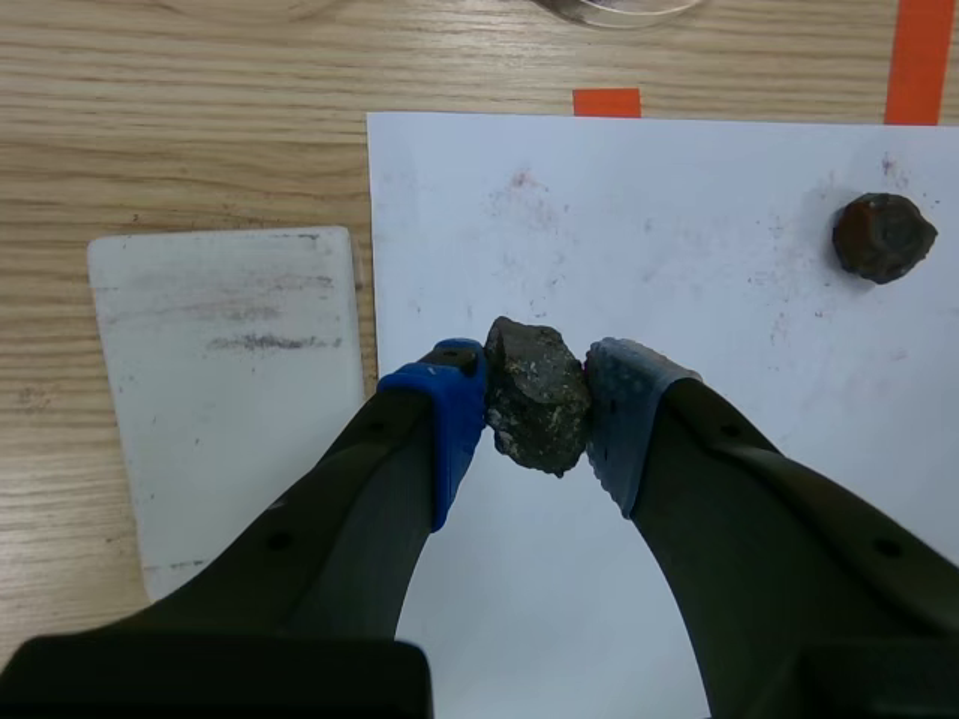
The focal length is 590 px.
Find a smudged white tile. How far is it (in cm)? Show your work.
Pixel: (227, 390)
Opposite edges: (118, 420), (361, 378)
Size in the image = sqrt((361 - 118)^2 + (420 - 378)^2) = 247 px
Physical size ≈ 6.5 cm
Distance from the camera = focal length * physical size / size in the image = 590 * 6.5 / 247 = 15.5 cm
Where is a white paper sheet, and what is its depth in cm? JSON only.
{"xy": [719, 225], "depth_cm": 18.1}
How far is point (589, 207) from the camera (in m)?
0.173
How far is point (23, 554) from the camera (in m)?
0.165
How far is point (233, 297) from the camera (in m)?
0.151
